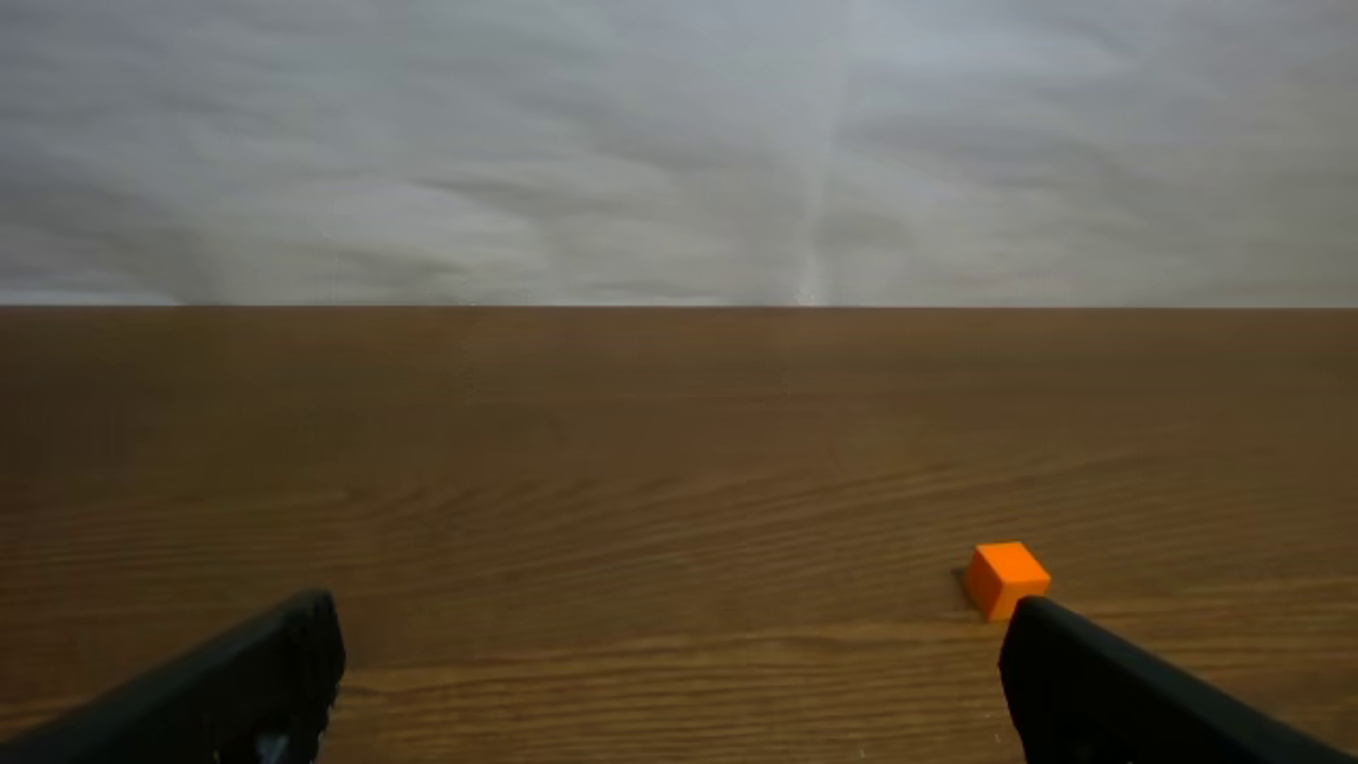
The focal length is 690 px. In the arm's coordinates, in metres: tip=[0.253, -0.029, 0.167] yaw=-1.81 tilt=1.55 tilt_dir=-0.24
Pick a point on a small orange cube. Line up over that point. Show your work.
Small orange cube: pixel (1006, 576)
Going straight down, the gripper lands: below the image
Offset right in the image ≈ 0.167 m
Offset up in the image ≈ 0.190 m
Image right, in the arm's axes = (cos(yaw), sin(yaw)) = (cos(-1.81), sin(-1.81)) = (-0.237, -0.972)
Image up, in the arm's axes = (-sin(yaw), cos(yaw)) = (0.972, -0.237)
Move = offset right × image right + offset up × image up = 0.167 × (-0.237, -0.972) + 0.190 × (0.972, -0.237) = (0.145, -0.207) m
Goal = tip + move = (0.253, -0.029) + (0.145, -0.207) = (0.398, -0.236) m
Length of the move = √(0.145² + (-0.207)²) = 0.253 m
Already lined up (within 0.02 m)? 0.253 ≥ 0.02, so no
